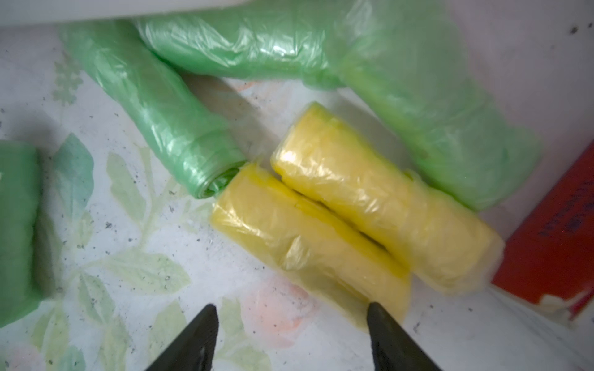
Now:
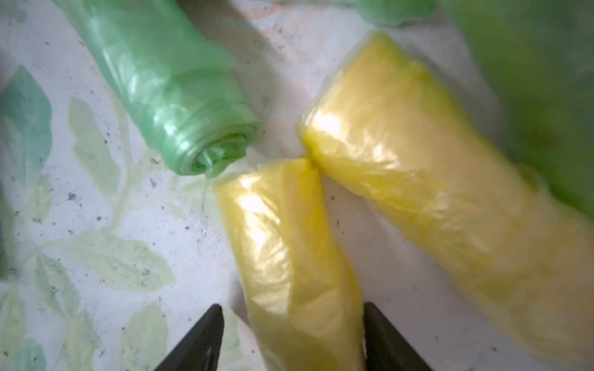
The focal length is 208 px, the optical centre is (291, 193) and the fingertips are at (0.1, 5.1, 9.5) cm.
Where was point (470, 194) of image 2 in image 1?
[376, 188]
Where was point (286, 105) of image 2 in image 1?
[264, 145]
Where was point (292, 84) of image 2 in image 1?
[267, 131]
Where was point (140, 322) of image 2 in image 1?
[163, 319]
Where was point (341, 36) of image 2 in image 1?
[297, 98]
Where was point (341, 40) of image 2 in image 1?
[297, 100]
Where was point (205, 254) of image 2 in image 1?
[213, 259]
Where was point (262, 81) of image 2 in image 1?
[247, 131]
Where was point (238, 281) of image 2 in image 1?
[239, 276]
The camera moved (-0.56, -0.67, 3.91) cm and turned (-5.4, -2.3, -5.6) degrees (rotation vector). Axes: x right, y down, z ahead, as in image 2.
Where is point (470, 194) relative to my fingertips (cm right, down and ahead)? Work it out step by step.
In image 1: (376, 188)
Lens distortion: small
Corrected for the turn = (376, 188) rotated by (5.4, 2.3, 5.6) degrees = (387, 177)
Disparity in x = 387 - 470 = -83 px
Pixels from centre = 387 - 291 = 96 px
Depth = (focal length × move right - pixels from centre × move ahead) / disparity = (208 × (-0.56) - 96 × 3.91) / (-83) = (-116.48 - 375.36) / (-83) = -491.84 / (-83) = 5.9 cm
Right of the camera = (x - centre x) × depth / focal length = (470 - 291) × 5.9 / 208 = 5.1 cm
Down from the camera = (y - centre y) × depth / focal length = (194 - 193) × 5.9 / 208 = 0.0 cm
Offset = (right, down, depth) - fingertips = (5.1, 0.0, 5.9) - (0.1, 5.1, 9.5) = (5.0, -5.1, -3.6) cm
Would the fingertips close on that exact spot? no
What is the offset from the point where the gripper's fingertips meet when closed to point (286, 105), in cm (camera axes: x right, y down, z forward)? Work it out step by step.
In image 1: (264, 145)
Lens distortion: small
Corrected for the turn = (264, 145) rotated by (5.4, 2.3, 5.6) degrees = (278, 122)
Disparity in y = 122 - 105 = 17 px
Pixels from centre = 122 - 193 = -71 px
Depth = (focal length × move down - pixels from centre × move ahead) / disparity = (208 × (-0.67) - (-71) × 3.91) / 17 = (-139.36 - (-277.61)) / 17 = 138.25 / 17 = 8.1 cm
Right of the camera ≈ -0.2 cm
Down from the camera ≈ -3.2 cm
Offset = (right, down, depth) - fingertips = (-0.2, -3.2, 8.1) - (0.1, 5.1, 9.5) = (-0.3, -8.3, -1.4) cm
Would the fingertips close on that exact spot? no
